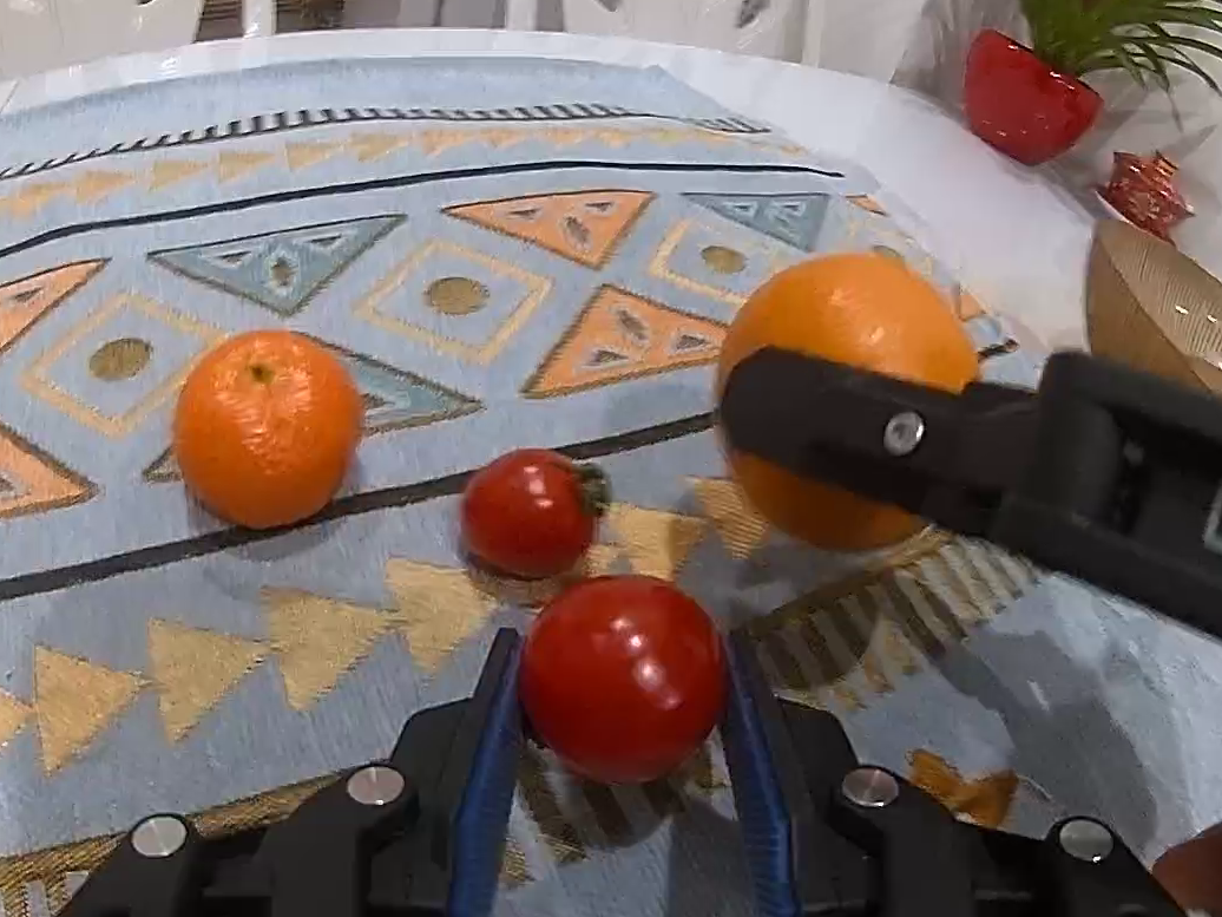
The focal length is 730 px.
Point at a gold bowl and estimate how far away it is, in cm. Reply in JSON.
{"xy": [1140, 306], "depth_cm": 22.8}
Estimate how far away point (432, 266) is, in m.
0.22
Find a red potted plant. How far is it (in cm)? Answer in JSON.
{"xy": [1101, 2], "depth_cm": 47.5}
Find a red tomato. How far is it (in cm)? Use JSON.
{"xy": [622, 662], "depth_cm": 10.3}
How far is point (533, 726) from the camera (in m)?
0.11
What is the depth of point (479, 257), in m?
0.23
